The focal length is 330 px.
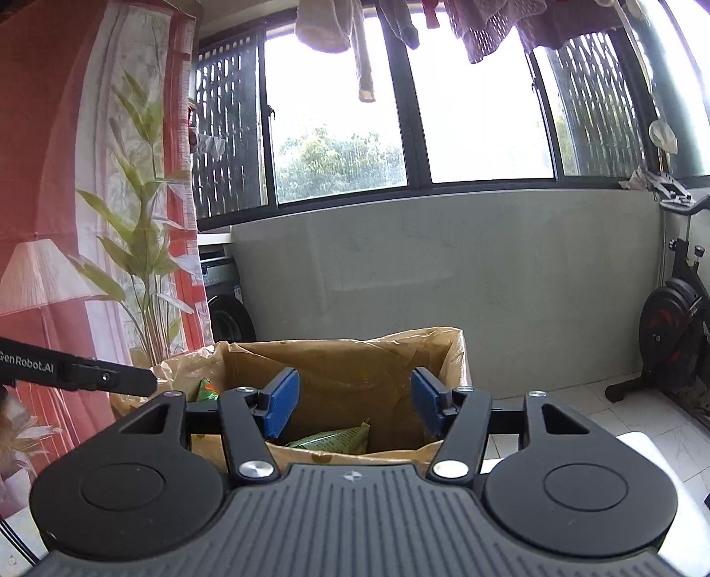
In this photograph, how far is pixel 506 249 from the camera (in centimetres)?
134.1

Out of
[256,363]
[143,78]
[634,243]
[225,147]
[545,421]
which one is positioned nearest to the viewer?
[545,421]

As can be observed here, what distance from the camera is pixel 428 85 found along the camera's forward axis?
1393 millimetres

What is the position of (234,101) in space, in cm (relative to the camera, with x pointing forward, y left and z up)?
(160.5, 69.5, 111.9)

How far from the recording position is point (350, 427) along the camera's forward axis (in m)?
0.355

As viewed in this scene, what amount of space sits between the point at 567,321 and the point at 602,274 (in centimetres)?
30.0

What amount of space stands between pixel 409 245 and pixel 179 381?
1210 millimetres

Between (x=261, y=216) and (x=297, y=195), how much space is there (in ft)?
0.688

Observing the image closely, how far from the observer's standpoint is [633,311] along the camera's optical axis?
1250mm

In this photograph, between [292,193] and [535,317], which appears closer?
[535,317]

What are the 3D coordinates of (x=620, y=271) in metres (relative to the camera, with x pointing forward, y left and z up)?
(1.244, -1.320, 0.112)

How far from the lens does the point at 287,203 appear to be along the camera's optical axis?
1590mm

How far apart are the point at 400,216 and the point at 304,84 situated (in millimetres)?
892

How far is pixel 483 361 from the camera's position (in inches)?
56.85

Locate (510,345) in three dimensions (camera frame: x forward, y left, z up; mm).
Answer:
(1410, -735, -240)

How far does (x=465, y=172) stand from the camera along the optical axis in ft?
4.762

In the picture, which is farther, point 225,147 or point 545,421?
point 225,147

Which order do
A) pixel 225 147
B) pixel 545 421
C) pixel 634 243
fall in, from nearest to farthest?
pixel 545 421 → pixel 634 243 → pixel 225 147

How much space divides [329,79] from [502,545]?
182.3 cm

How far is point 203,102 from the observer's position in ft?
5.389

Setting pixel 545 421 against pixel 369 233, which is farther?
pixel 369 233

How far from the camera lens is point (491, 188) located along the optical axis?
142.4 centimetres

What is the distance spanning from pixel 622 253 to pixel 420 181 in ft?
3.602
